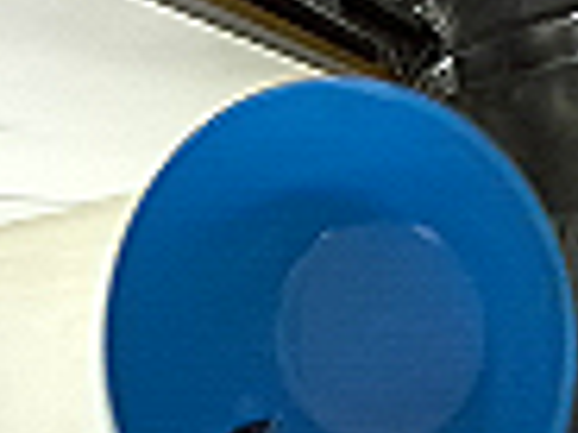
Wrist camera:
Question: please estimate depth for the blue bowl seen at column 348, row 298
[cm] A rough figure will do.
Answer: It's about 22 centimetres away.

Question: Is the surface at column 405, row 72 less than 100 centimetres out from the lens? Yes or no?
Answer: Yes

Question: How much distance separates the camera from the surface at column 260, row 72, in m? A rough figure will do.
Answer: That's 0.64 metres.

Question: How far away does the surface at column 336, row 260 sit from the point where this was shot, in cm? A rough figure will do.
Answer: It's about 23 centimetres away.

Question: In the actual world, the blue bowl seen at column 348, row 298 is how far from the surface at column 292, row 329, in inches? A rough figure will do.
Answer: Straight line: 1 inch.

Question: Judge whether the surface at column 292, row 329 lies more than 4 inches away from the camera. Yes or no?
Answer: Yes

